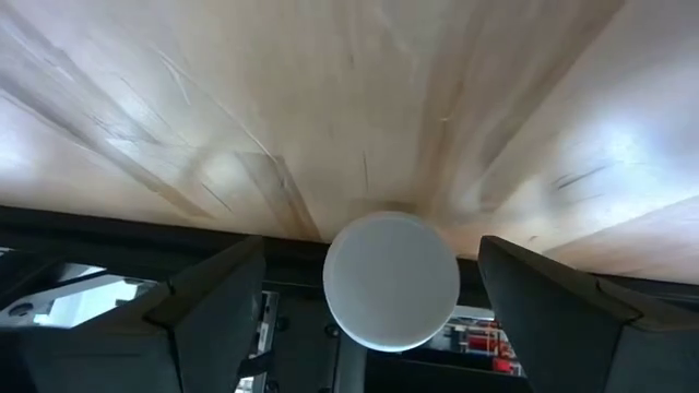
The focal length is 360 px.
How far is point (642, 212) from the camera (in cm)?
9.0
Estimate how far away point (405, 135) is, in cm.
6.8
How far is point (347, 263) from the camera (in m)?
0.10
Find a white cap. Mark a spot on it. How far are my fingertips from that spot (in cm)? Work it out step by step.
Where the fingertips would meet: pixel (382, 255), depth ~ 10.9 cm
White cap: pixel (391, 269), depth ~ 9.7 cm
Forward = object depth - fingertip depth = 9.7 - 10.9 = -1.2 cm
Right of the fingertips ~ 0.2 cm
Down from the fingertips ~ 0.2 cm
Straight-line distance = sqrt(forward**2 + right**2 + down**2) = sqrt((-1.2)**2 + 0.2**2 + 0.2**2) = 1.2 cm
